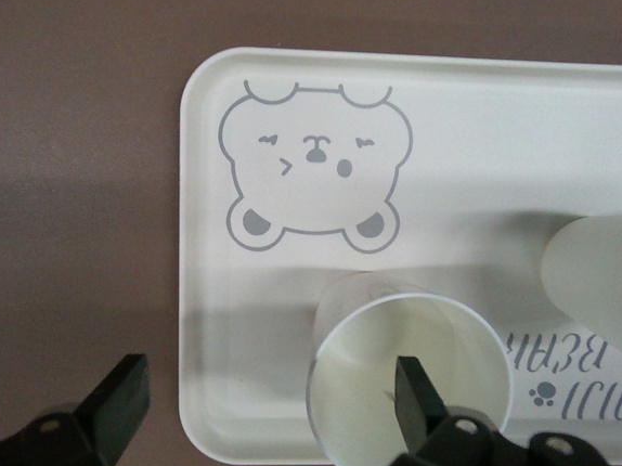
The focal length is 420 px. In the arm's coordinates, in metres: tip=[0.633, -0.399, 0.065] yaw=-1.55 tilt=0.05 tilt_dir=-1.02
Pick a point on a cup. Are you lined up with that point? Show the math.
Cup: at (375, 319)
Spot straight below the gripper: (274, 325)
Gap right in the picture ≈ 0.056 m
Gap up in the picture ≈ 0.003 m
Picture right, in the arm's axes = (cos(yaw), sin(yaw)) = (cos(-1.55), sin(-1.55)) = (0.021, -1.000)
Picture up, in the arm's axes = (-sin(yaw), cos(yaw)) = (1.000, 0.021)
Move = gap right × picture right + gap up × picture up = 0.056 × (0.021, -1.000) + 0.003 × (1.000, 0.021) = (0.004, -0.056) m
Goal = tip + move = (0.633, -0.399) + (0.004, -0.056) = (0.637, -0.455) m
Length of the move = √(0.004² + (-0.056)²) = 0.056 m
Lined up (within 0.02 m)? 0.056 ≥ 0.02, so no
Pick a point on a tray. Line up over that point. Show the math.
Tray: at (329, 166)
Spot straight below the gripper: (274, 325)
Gap right in the picture ≈ 0.032 m
Gap up in the picture ≈ 0.087 m
Picture right, in the arm's axes = (cos(yaw), sin(yaw)) = (cos(-1.55), sin(-1.55)) = (0.021, -1.000)
Picture up, in the arm's axes = (-sin(yaw), cos(yaw)) = (1.000, 0.021)
Move = gap right × picture right + gap up × picture up = 0.032 × (0.021, -1.000) + 0.087 × (1.000, 0.021) = (0.088, -0.030) m
Goal = tip + move = (0.633, -0.399) + (0.088, -0.030) = (0.721, -0.429) m
Length of the move = √(0.088² + (-0.030)²) = 0.093 m
Lined up already (within 0.02 m)? 0.093 ≥ 0.02, so no
